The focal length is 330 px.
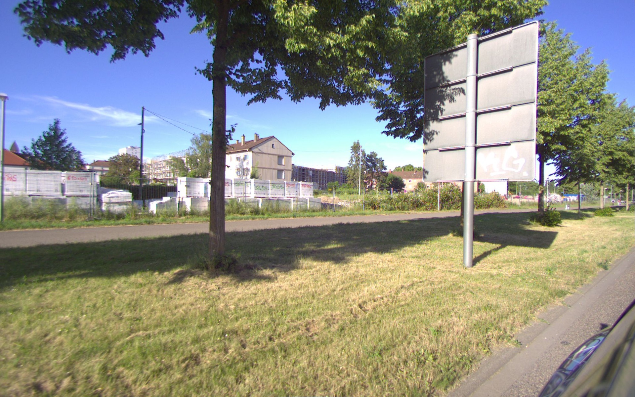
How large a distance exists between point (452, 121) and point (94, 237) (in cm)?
1052

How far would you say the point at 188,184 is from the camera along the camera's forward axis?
706 inches

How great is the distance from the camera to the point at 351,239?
11.0 m

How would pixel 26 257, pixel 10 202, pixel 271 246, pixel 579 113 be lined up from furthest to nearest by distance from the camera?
pixel 579 113, pixel 10 202, pixel 271 246, pixel 26 257

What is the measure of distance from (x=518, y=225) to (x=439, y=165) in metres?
13.2

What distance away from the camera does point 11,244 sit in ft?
27.5

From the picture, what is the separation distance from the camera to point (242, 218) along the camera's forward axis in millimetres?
16673

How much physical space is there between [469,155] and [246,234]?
720 centimetres

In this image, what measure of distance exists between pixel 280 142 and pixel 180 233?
190 ft

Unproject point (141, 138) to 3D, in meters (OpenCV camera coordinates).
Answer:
(-15.15, -4.76, 28.90)

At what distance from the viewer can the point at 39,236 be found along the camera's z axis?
9908 millimetres

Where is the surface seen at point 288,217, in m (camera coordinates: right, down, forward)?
(-1.35, 1.23, 18.18)

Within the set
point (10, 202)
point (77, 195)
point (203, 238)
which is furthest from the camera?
point (77, 195)

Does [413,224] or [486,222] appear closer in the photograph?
[413,224]

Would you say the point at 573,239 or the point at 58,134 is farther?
the point at 58,134

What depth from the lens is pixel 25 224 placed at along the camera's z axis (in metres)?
11.4

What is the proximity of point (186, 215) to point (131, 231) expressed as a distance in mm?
4106

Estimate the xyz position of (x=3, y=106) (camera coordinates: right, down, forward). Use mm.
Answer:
(-10542, -2911, 11182)

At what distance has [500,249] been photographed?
29.2 ft

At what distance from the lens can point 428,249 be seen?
8.98m

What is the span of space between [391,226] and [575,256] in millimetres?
7378

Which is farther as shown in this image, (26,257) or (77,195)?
(77,195)

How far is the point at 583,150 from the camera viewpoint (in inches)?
983
